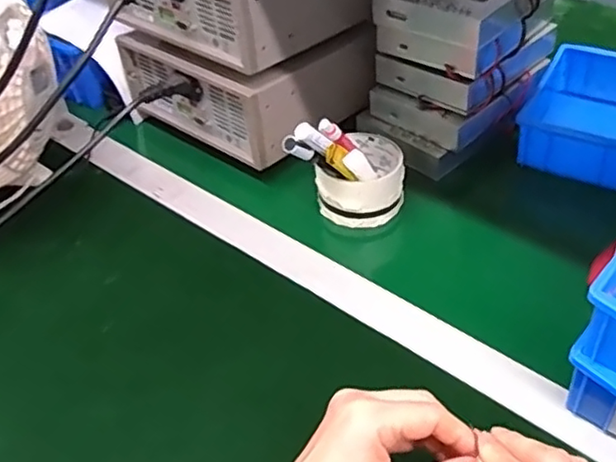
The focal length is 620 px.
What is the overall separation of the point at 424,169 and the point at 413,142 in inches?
1.27

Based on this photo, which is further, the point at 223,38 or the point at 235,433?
the point at 223,38

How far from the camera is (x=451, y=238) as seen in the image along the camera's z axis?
705mm

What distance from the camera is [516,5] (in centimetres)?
59.8

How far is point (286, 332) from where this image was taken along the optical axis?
0.50 meters

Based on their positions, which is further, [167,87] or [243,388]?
[167,87]

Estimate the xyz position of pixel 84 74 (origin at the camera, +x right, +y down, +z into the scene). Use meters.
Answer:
(-0.263, -0.191, 0.799)

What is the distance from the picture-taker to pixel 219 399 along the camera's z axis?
18.53 inches

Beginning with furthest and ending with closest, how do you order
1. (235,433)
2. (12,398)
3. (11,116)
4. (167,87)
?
(167,87)
(11,116)
(12,398)
(235,433)

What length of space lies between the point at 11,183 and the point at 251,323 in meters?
0.31

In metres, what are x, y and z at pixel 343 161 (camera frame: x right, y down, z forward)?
(0.036, -0.063, 0.556)

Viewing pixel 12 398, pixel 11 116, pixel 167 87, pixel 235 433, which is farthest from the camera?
pixel 167 87

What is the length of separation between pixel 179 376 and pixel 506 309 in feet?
1.27

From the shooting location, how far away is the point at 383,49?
65.5 cm

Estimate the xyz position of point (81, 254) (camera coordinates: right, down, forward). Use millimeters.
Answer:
(-201, 21, 608)

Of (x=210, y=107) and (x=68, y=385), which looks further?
(x=210, y=107)

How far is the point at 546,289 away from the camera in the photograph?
68.4cm

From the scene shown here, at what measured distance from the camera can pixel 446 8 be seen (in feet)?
1.85

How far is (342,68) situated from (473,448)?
1.496 feet

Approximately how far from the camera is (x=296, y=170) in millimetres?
664

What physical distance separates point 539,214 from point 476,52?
22.3 cm

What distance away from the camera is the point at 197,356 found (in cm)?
50.7

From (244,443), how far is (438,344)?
163 millimetres
